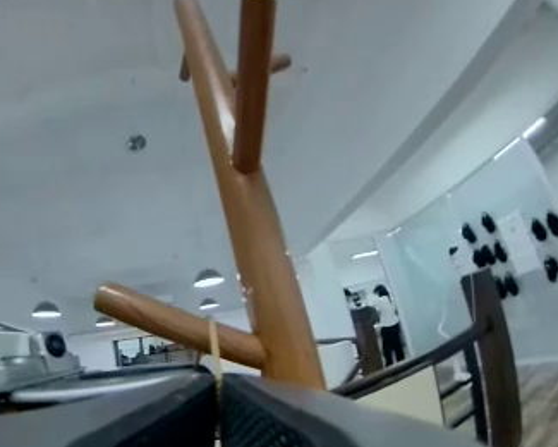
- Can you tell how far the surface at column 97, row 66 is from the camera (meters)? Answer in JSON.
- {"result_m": 1.77}
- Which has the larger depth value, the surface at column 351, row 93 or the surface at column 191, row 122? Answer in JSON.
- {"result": "surface at column 191, row 122"}
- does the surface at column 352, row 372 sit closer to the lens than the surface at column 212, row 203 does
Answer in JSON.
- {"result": true}
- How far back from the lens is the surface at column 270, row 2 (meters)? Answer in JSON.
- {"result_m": 0.11}
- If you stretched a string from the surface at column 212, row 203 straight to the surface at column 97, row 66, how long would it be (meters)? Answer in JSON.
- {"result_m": 2.81}
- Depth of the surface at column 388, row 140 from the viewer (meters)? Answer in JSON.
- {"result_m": 1.83}
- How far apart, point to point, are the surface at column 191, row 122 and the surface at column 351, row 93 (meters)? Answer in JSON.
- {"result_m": 1.78}
